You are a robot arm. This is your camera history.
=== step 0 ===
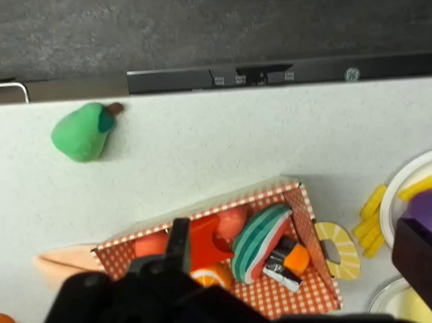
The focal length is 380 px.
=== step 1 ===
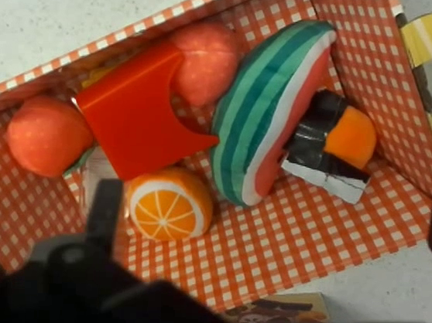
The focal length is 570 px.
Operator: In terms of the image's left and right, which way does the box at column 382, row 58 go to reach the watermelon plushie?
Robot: left
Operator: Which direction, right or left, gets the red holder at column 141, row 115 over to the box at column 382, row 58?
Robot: right
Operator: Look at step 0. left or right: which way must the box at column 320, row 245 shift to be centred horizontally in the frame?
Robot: left
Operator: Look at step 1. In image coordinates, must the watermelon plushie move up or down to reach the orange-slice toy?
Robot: down
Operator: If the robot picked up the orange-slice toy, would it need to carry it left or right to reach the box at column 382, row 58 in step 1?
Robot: right
